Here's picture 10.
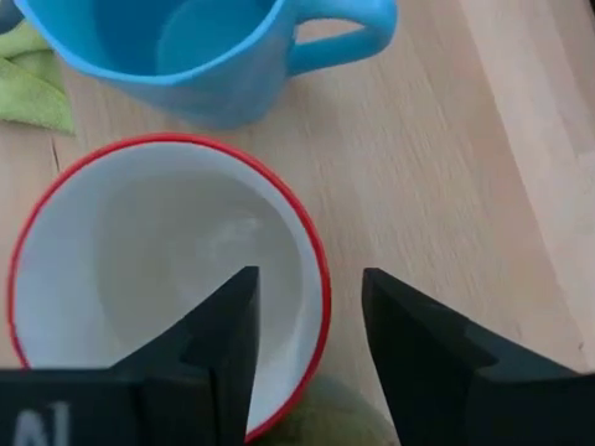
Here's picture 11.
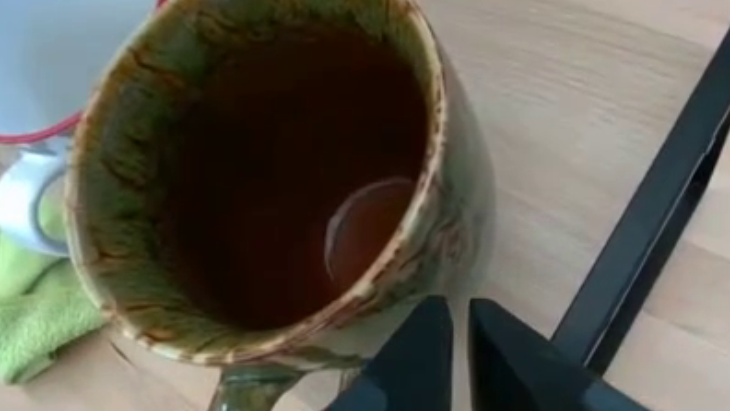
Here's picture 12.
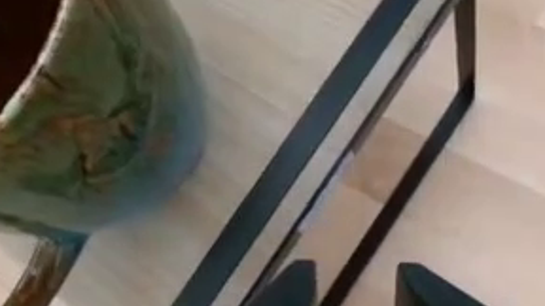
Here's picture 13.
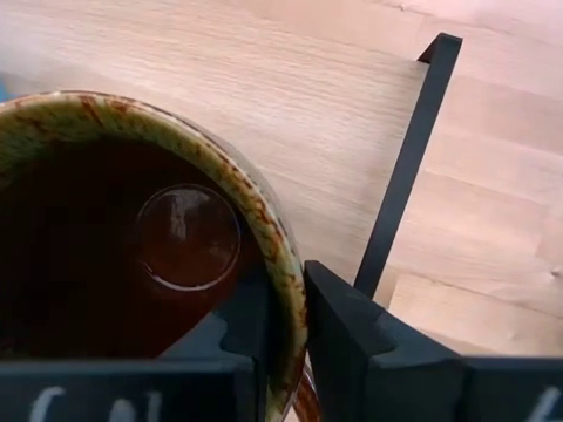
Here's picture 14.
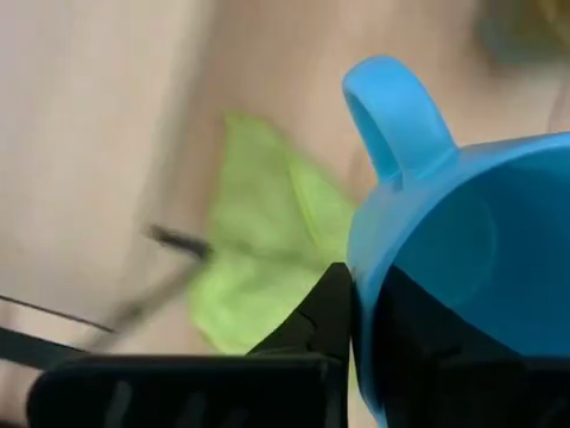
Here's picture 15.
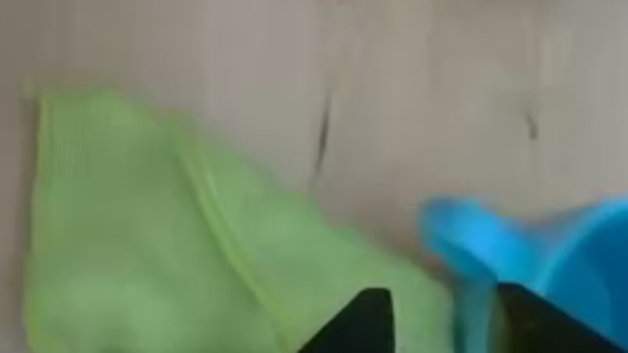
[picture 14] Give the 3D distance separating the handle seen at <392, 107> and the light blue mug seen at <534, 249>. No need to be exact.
76 mm.

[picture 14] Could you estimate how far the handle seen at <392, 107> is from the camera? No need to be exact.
91 mm.

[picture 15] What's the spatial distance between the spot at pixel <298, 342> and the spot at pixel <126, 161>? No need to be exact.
91 mm.

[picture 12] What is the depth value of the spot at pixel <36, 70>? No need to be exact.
135 mm.

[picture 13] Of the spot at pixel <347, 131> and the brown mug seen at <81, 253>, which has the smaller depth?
The brown mug seen at <81, 253>.

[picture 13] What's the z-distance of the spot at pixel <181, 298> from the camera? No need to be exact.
160 mm.

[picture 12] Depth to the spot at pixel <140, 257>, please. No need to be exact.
241 mm.

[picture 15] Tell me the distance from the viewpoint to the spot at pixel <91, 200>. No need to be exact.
278 mm.

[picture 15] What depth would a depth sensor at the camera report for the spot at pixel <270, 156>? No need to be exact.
292 mm.

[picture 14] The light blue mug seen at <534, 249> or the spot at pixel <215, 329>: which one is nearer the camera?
The light blue mug seen at <534, 249>.

